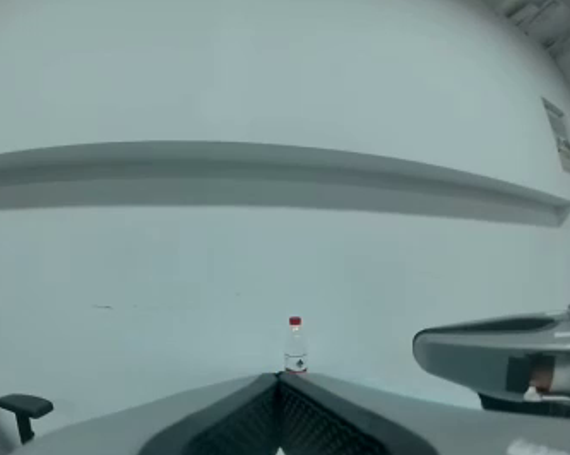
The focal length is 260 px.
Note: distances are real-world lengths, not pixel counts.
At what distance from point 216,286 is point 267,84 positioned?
69.8cm

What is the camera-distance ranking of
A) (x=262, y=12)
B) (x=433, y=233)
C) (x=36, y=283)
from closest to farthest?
(x=36, y=283), (x=262, y=12), (x=433, y=233)

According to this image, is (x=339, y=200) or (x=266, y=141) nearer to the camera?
(x=266, y=141)

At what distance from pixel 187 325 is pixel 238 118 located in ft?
2.256

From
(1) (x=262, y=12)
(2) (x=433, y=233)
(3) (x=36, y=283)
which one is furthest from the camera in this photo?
(2) (x=433, y=233)

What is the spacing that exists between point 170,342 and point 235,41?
1.075 meters

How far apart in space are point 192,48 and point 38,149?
0.614 metres

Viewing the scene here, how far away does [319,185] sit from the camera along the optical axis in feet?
3.177

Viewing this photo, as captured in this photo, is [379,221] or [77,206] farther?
[379,221]

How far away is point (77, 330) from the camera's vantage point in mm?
683

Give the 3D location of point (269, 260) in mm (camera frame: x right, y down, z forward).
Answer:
(-52, 114, 877)

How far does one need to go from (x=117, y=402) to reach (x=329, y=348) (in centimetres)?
78.6

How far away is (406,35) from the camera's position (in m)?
1.040

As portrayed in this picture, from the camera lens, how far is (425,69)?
1.020 metres

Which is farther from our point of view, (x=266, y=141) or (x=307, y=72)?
(x=307, y=72)

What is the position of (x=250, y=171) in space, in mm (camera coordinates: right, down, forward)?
(-121, -201, 917)

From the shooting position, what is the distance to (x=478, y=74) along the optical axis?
44.84 inches

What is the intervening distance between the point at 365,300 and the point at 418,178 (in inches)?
22.98

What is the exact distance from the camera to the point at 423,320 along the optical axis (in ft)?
3.217

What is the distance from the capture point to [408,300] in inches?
38.47

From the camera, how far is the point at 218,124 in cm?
75.2

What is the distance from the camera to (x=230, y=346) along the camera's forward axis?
795mm

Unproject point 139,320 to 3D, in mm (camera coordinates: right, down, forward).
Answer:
(-480, 304, 742)
